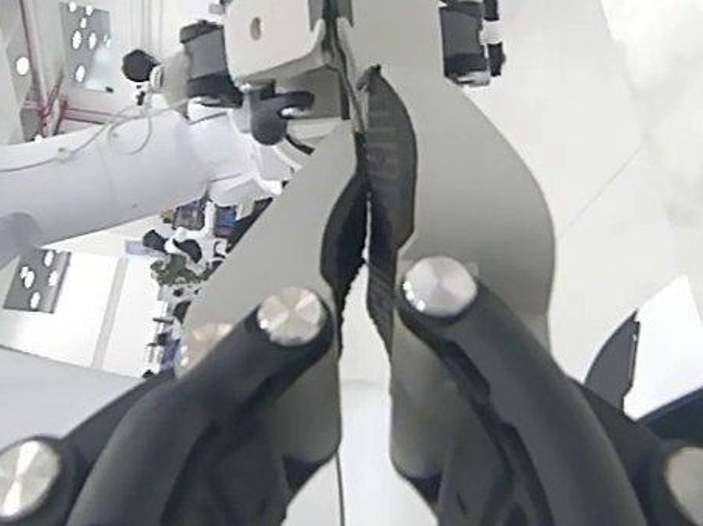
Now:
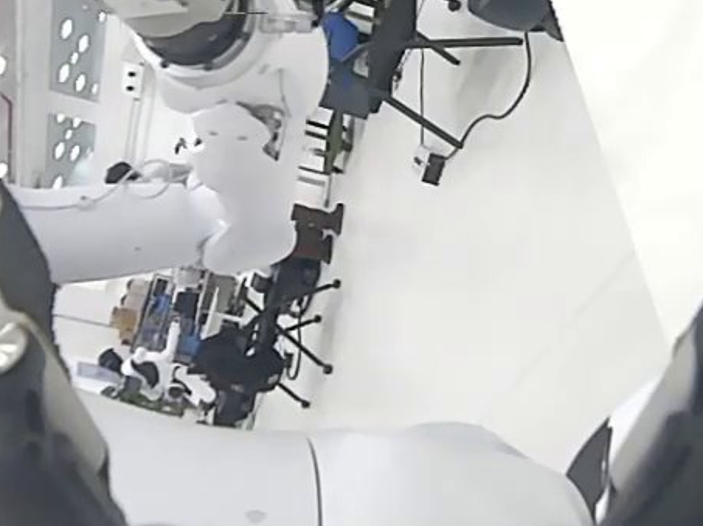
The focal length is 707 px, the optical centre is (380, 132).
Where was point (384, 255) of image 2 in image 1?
hidden
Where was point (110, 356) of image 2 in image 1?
[153, 236]
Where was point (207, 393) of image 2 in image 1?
hidden
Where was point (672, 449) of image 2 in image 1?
on the gripper
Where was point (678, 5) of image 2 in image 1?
out of view
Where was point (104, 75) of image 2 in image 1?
out of view
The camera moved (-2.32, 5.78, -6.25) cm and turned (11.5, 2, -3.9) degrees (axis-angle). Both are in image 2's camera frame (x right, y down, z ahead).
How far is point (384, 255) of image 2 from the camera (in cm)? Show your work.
Match in image 1: hidden, so can't triangulate
Estimated depth ≈ 357.5 cm
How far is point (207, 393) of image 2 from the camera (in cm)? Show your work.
Match in image 1: hidden, so can't triangulate
Estimated depth ≈ 425.8 cm
